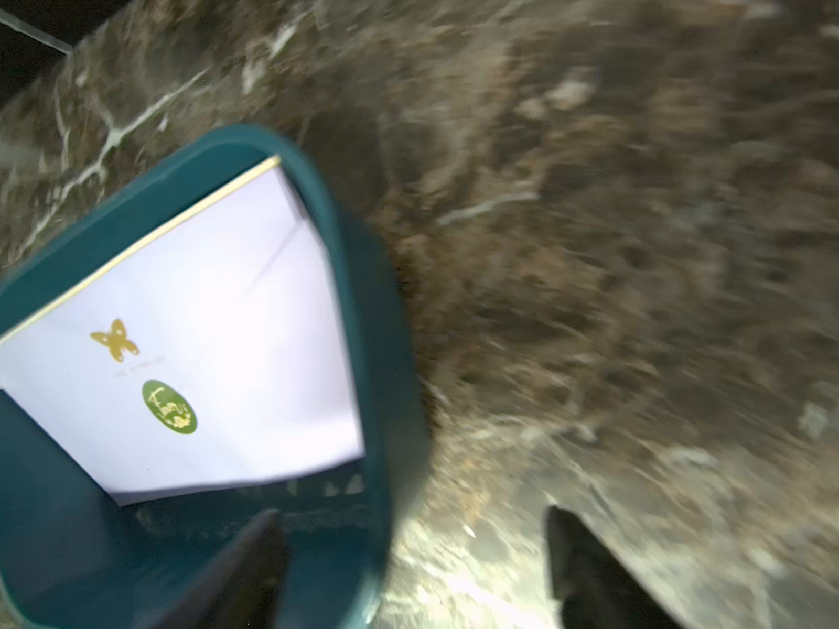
From the wrist camera view, how far is the teal storage box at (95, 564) from the fingertips (inches)? Say it as you would aloud. eight inches
How far is the cream envelope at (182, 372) from the end effector fingertips (inches)? Say it as you would aloud. five inches
